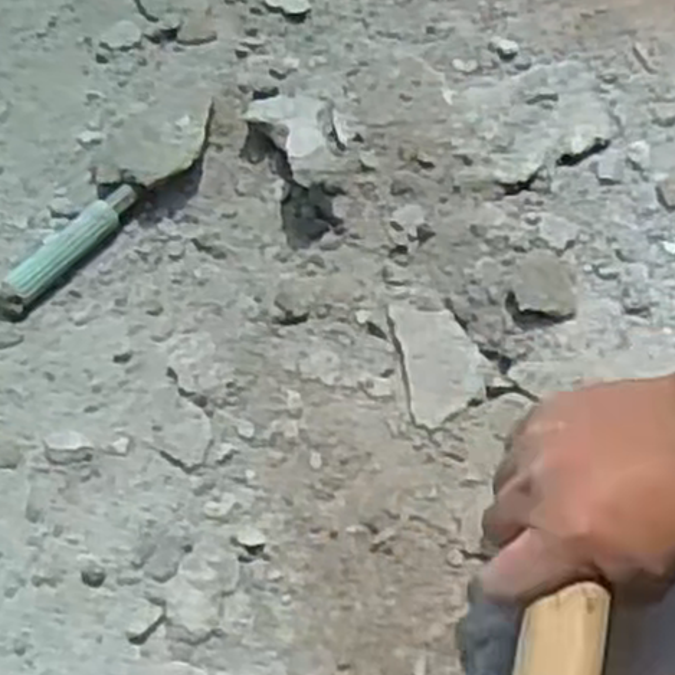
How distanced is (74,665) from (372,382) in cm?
21.3

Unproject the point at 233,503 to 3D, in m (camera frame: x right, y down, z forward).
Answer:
(-0.054, 0.085, 0.581)

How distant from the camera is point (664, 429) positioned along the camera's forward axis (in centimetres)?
46.1

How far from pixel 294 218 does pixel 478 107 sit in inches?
5.60

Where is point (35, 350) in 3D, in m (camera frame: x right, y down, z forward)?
(-0.175, 0.008, 0.633)

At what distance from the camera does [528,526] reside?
457 millimetres

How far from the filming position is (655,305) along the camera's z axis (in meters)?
0.64

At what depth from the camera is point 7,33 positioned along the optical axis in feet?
2.55

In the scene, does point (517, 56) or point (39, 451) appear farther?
point (517, 56)

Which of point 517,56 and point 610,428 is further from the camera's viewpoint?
point 517,56

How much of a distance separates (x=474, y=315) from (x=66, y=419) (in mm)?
237

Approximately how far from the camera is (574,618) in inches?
17.52

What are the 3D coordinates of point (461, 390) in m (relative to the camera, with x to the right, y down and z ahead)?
(0.067, 0.028, 0.616)

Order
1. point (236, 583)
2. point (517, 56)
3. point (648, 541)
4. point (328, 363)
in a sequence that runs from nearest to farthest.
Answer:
1. point (648, 541)
2. point (236, 583)
3. point (328, 363)
4. point (517, 56)

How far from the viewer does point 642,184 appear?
0.69 m

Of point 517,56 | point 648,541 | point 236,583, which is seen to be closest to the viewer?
point 648,541

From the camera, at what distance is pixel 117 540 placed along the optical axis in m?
0.57

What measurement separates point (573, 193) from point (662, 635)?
26.4 cm

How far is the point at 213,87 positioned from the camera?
718mm

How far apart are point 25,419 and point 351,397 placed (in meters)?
0.18

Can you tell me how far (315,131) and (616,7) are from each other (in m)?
0.26

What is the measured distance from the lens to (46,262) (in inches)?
25.42
